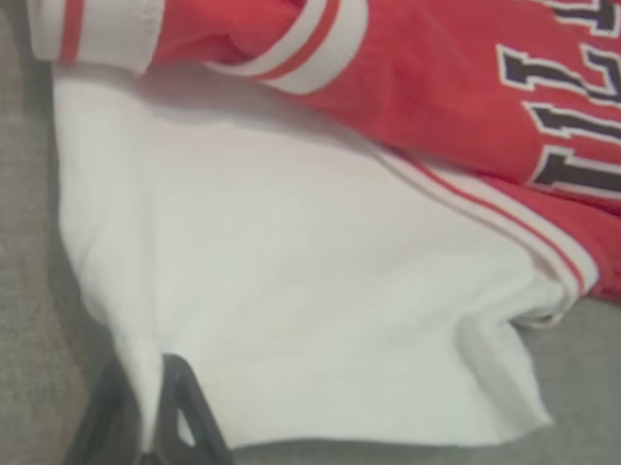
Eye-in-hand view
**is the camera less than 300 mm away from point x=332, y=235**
yep

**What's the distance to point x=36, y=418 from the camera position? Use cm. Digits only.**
9.1

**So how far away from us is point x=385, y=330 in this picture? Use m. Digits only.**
0.140

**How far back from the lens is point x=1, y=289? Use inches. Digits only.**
3.9

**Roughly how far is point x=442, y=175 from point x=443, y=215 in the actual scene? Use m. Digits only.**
0.012

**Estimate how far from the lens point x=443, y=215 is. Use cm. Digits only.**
16.8

